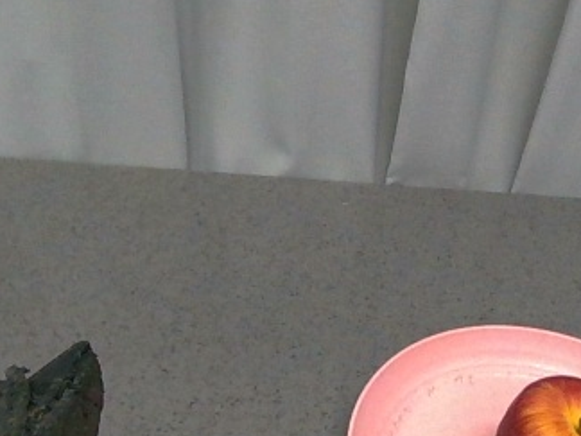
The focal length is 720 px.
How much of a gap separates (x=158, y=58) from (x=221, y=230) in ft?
0.572

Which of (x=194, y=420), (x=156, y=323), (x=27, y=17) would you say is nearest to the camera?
(x=194, y=420)

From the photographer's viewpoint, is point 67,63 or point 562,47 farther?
point 67,63

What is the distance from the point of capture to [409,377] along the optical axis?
461 millimetres

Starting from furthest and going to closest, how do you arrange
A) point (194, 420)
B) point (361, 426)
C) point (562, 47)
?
point (562, 47), point (194, 420), point (361, 426)

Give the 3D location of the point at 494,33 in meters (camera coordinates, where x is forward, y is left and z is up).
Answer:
(0.636, -0.183, 0.165)

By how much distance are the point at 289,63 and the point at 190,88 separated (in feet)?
0.329

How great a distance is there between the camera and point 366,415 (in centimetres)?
42.9

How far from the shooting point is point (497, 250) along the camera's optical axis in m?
0.628

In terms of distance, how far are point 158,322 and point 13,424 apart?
0.462 m

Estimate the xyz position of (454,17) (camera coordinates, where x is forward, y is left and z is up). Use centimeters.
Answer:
(62.3, -14.4, 17.5)

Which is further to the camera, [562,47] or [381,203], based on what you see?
[381,203]

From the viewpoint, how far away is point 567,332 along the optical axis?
1.759ft

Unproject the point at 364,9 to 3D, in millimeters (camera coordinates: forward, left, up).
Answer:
(632, -66, 183)

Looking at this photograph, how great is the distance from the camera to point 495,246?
633mm

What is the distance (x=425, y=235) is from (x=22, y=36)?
41.6 cm

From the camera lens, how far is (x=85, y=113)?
71.7 centimetres

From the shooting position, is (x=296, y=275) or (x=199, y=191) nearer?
(x=296, y=275)

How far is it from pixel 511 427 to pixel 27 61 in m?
0.552

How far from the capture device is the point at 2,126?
73.4cm

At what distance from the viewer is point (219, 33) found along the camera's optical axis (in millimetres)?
663

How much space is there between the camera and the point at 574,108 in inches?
26.02

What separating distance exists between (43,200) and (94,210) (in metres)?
0.052
